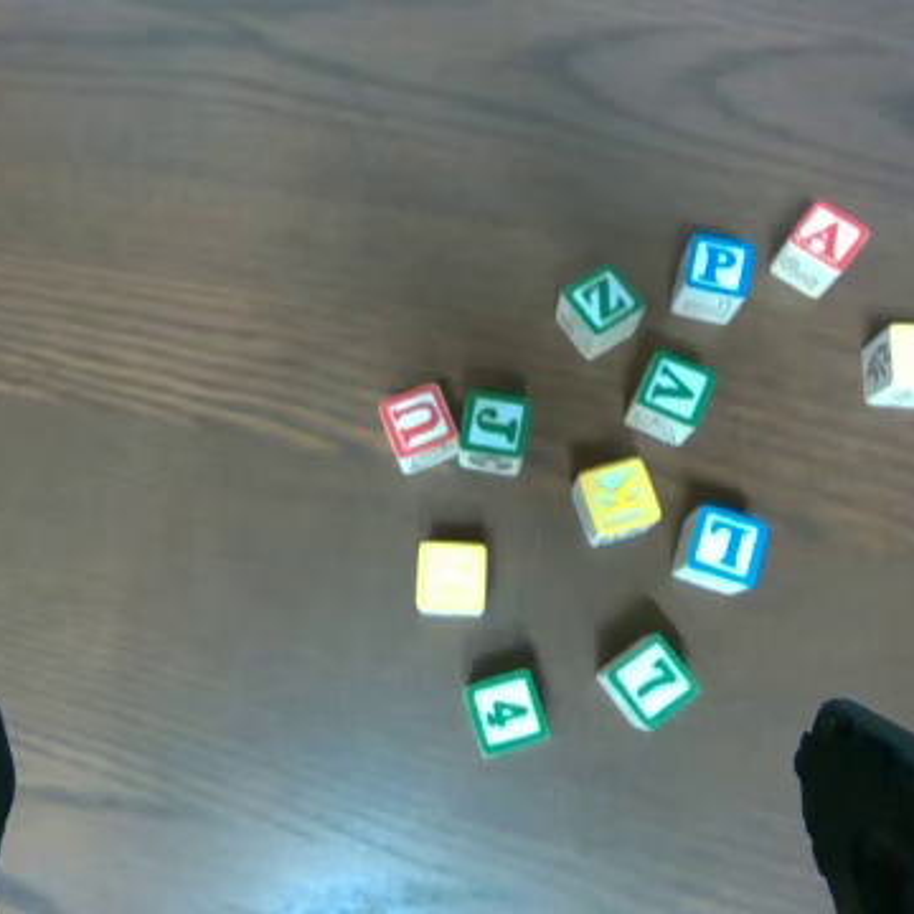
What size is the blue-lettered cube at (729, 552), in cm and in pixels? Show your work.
True span ≈ 3.6 cm
Edge pixels: (681, 540), (762, 560)
Apparent span = sqrt((762 - 681)^2 + (560 - 540)^2) = 83 px
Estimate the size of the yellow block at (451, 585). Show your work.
True span ≈ 3.2 cm
Edge pixels: (451, 544), (451, 615)
Apparent span = 615 - 544 = 71 px
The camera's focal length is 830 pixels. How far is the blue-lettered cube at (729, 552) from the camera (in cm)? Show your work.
Depth = focal length * true span / apparent span = 830 * 3.6 / 83 = 36.0 cm
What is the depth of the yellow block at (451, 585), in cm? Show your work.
Depth = focal length * true span / apparent span = 830 * 3.2 / 71 = 37.4 cm
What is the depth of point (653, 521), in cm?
36.9
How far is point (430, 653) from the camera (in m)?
0.392
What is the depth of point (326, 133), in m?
0.474
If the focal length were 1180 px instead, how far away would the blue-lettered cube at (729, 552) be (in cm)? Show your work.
Depth = focal length * true span / apparent span = 1180 * 3.6 / 83 = 51.2 cm
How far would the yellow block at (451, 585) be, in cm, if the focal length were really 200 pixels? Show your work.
Depth = focal length * true span / apparent span = 200 * 3.2 / 71 = 9.0 cm
